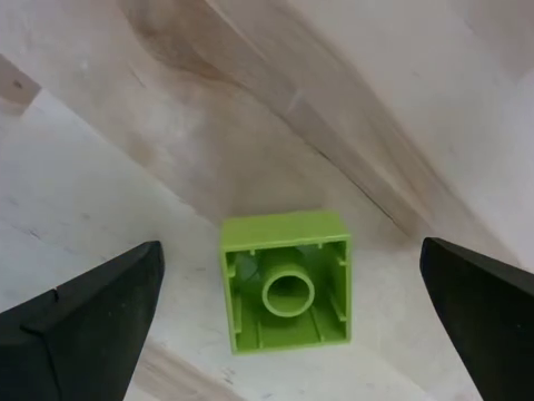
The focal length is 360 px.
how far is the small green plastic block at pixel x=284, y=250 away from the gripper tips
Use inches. 0.6 in
